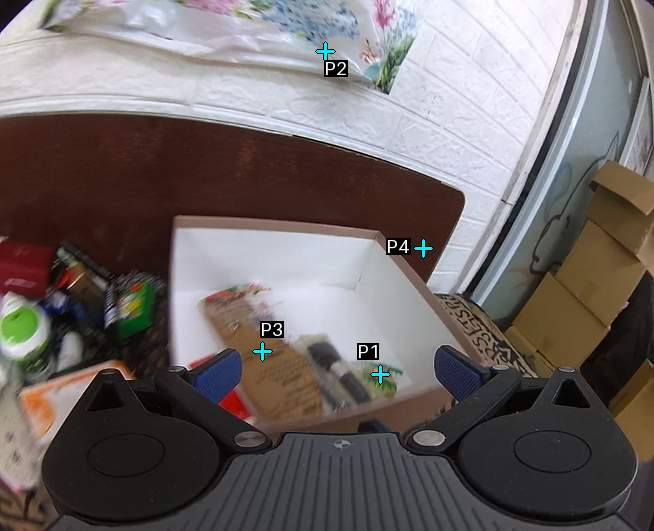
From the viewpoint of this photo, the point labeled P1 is 37.2 centimetres away.
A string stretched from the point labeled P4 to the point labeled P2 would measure 38.6 centimetres.
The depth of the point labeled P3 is 33.1 centimetres.
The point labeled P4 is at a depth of 55.9 centimetres.
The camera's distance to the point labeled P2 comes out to 28.5 centimetres.
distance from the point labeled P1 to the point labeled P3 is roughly 15.1 centimetres
